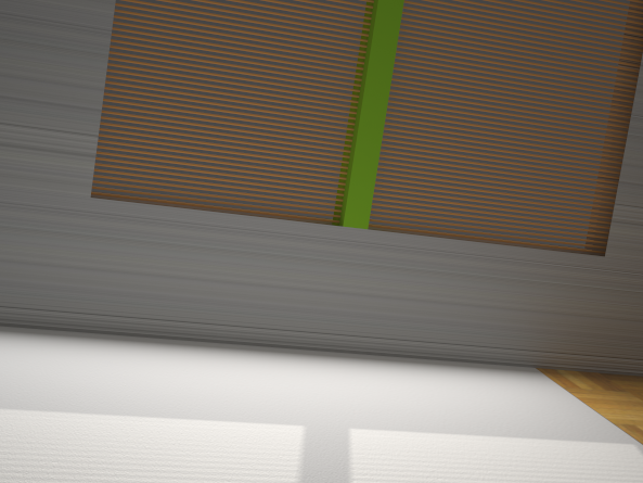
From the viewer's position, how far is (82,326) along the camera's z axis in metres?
4.72

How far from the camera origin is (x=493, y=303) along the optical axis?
523 cm

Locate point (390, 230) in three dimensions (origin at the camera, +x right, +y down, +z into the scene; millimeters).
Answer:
(380, -61, 5244)

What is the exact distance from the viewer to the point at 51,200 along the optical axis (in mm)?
4569

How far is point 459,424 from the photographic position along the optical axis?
422cm

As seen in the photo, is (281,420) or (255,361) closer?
(281,420)

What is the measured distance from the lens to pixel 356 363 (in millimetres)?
4919

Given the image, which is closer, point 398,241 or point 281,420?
point 281,420

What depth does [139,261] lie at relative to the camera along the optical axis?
186 inches

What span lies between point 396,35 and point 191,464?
8.04ft

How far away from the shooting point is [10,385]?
3.87 meters

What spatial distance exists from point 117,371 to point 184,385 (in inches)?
12.2

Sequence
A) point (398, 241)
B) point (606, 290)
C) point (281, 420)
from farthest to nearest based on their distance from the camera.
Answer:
1. point (606, 290)
2. point (398, 241)
3. point (281, 420)

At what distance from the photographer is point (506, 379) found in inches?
199

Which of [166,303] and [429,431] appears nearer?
[429,431]

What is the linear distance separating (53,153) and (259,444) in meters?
1.79

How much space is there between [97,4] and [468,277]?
7.75ft

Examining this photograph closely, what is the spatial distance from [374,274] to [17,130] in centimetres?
191

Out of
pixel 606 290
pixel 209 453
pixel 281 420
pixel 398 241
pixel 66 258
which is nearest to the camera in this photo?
pixel 209 453

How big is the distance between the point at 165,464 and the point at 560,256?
9.02 feet

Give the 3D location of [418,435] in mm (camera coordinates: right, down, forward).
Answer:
(400, 800, 4006)

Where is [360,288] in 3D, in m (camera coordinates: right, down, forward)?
(0.20, 0.24, 5.03)

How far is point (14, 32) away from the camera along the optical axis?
4382mm
